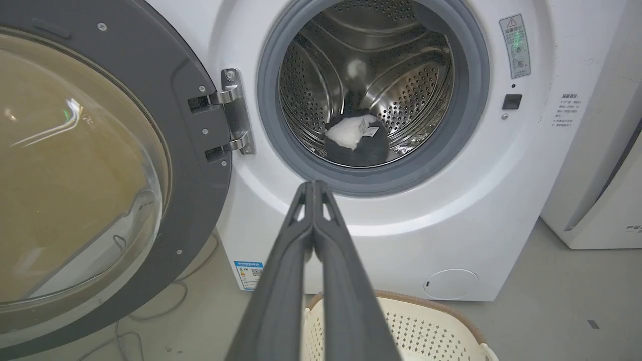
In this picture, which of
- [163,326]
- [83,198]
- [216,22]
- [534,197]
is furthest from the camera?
[163,326]

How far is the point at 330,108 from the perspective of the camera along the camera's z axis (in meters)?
0.539

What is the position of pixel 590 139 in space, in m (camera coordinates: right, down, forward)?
(0.698, -0.094, 0.586)

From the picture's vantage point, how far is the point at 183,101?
31.2cm

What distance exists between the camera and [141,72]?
0.272 m

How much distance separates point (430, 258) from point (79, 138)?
55.8 cm

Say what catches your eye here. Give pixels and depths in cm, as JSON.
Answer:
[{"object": "plush toy", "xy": [355, 142], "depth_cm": 50.6}]

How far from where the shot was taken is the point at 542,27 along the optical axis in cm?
28.6

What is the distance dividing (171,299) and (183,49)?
658 millimetres

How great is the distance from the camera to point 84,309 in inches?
9.95

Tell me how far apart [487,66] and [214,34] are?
0.376m

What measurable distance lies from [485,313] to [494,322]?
25 millimetres

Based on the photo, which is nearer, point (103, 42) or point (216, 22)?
point (103, 42)

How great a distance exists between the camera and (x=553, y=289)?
58.3 cm

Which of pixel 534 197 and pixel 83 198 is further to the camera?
pixel 534 197

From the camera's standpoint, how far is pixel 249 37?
343mm

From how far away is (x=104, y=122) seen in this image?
21.3 cm

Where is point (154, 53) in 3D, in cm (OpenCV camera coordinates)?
(-18.8, -14.1, 27.4)
